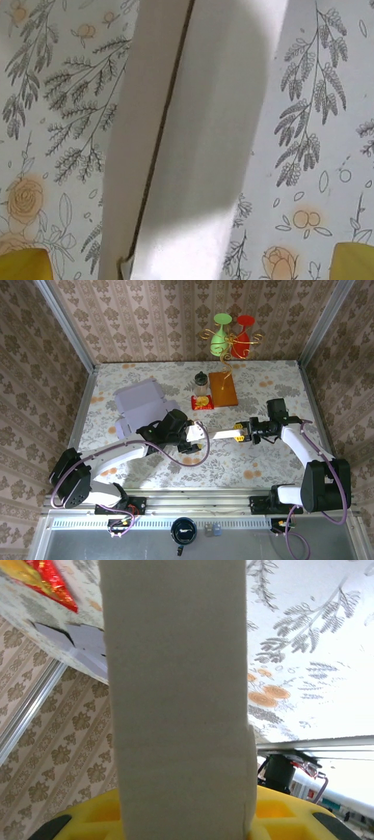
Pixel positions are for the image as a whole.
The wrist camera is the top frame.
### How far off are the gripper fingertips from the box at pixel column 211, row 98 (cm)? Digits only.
3.9

